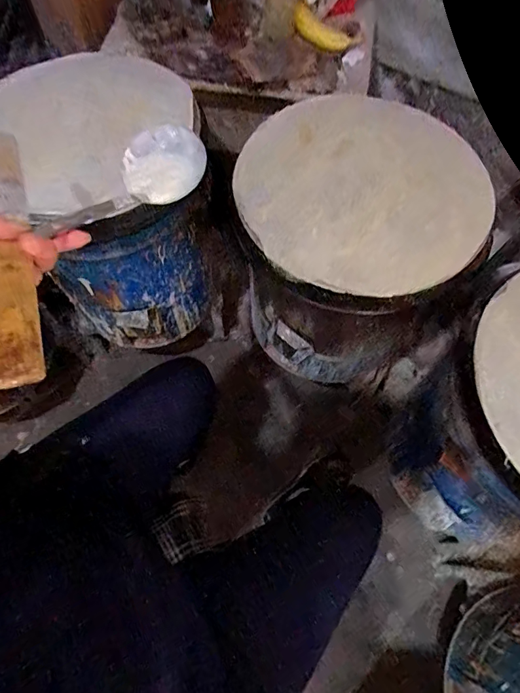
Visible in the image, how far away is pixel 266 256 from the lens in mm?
617

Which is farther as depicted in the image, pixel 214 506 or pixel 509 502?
pixel 214 506

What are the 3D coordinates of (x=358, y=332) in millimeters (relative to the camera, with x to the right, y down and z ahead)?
(168, -24, 719)

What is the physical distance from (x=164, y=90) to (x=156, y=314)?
1.548 feet

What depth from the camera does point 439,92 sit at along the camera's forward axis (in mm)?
1178

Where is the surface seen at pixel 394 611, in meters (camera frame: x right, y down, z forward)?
(0.326, 0.642, 1.025)

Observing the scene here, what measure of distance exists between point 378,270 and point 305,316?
160 millimetres

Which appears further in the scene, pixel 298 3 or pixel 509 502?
pixel 298 3

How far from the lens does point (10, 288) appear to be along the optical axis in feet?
0.851

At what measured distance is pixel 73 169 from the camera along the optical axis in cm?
67.7

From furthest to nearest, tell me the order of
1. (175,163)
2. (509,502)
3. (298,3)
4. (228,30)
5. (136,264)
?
(228,30), (298,3), (136,264), (509,502), (175,163)

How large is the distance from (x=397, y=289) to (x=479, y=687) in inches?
24.43

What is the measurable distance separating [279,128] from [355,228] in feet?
0.863

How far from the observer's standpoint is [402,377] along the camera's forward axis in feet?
4.322

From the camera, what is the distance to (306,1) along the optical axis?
3.136 feet

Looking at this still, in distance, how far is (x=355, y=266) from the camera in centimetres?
60.2

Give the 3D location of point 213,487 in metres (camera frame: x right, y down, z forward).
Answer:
(-0.120, 0.360, 1.079)

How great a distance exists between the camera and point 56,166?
2.176ft

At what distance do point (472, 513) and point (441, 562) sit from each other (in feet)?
1.452

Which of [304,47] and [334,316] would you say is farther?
[304,47]

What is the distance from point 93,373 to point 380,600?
1.006m

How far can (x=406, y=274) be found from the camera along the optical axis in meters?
0.586

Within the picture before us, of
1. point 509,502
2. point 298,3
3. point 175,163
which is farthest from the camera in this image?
point 298,3
